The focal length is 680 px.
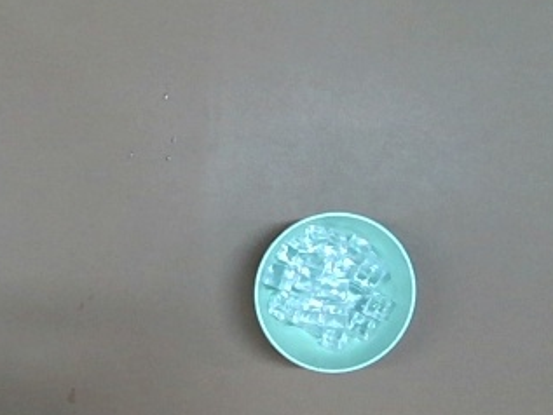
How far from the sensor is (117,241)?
595mm

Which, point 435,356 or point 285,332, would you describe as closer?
point 285,332

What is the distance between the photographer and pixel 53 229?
58.8 cm

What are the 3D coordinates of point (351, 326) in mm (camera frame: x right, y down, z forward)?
(64, 104, 591)

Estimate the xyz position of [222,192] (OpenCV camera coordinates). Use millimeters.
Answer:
(-49, -12, 606)

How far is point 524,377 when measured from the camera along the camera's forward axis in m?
0.638

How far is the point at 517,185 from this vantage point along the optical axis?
2.090ft

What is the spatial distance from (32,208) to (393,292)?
0.325 metres

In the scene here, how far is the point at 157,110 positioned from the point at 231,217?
0.114 meters

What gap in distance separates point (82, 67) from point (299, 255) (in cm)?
25.0

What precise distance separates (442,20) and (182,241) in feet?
0.974

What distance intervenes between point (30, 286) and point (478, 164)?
16.37 inches

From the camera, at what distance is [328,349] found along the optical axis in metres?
0.588

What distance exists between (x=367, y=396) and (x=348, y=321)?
8.3 cm

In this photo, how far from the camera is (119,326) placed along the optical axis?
23.41 inches

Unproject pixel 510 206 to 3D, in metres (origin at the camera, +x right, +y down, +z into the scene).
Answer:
(0.207, 0.001, 0.637)

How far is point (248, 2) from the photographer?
61.0 cm

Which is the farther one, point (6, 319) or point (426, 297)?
point (426, 297)

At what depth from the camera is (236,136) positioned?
0.608m

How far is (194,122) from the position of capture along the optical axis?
1.981 ft
